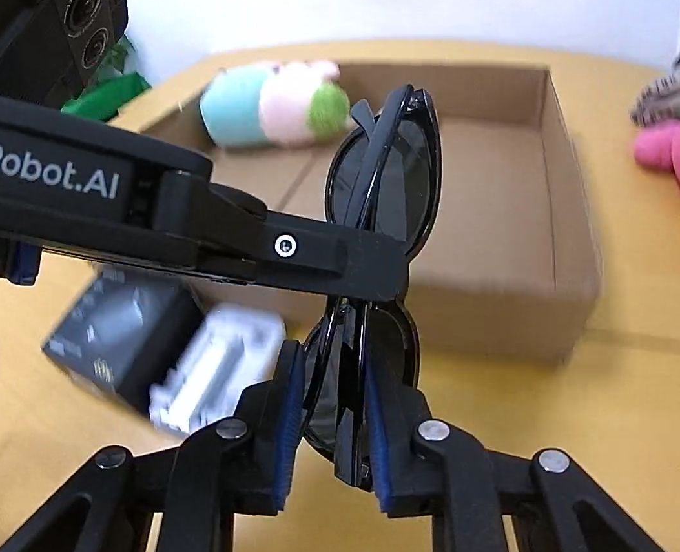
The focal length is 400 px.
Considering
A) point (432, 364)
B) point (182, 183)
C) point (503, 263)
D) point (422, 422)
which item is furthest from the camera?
point (503, 263)

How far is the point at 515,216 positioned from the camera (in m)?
0.327

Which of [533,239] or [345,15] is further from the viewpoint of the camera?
[345,15]

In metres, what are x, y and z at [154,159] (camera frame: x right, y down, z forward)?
(-0.029, -0.018, 0.055)

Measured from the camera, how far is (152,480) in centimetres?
6.8

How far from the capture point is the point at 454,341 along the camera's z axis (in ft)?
0.774

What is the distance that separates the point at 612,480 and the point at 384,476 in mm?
195

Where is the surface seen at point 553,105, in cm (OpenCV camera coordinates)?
(21.5, -16.6, 32.9)

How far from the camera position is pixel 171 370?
0.257 metres

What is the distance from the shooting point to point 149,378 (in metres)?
0.244

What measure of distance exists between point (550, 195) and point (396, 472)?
1.137ft

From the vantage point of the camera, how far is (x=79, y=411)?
0.249m

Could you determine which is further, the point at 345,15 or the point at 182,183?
the point at 345,15

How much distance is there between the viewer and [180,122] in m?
0.443

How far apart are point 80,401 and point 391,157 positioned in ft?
0.959

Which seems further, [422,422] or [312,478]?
[312,478]

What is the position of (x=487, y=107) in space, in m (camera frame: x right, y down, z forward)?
(0.180, -0.200, 0.426)

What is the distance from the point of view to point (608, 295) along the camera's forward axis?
25.7 cm

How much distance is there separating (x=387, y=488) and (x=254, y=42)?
3.828 feet

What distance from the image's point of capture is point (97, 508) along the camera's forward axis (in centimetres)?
5.3

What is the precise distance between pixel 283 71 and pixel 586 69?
0.614 m

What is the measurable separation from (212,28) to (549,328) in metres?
1.185

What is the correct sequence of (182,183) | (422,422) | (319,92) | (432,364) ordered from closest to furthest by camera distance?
(182,183)
(422,422)
(432,364)
(319,92)
